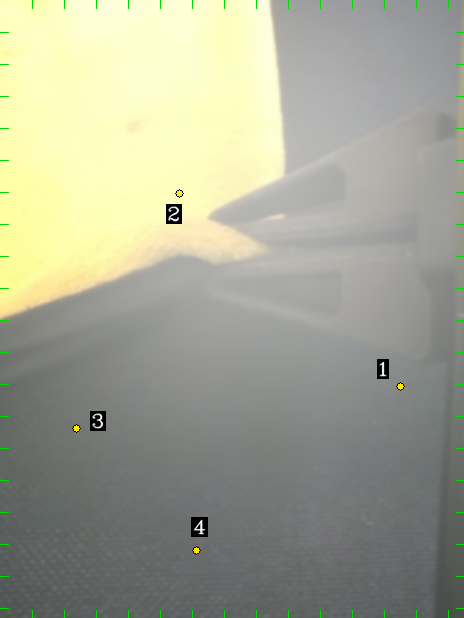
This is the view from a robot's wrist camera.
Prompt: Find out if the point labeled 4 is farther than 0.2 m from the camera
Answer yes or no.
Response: no

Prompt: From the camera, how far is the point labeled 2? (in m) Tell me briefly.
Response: Its depth is about 0.155 m.

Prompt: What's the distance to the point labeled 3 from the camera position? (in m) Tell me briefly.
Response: 0.131 m or so.

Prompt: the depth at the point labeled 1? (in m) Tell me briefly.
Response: Estimated at 0.147 m.

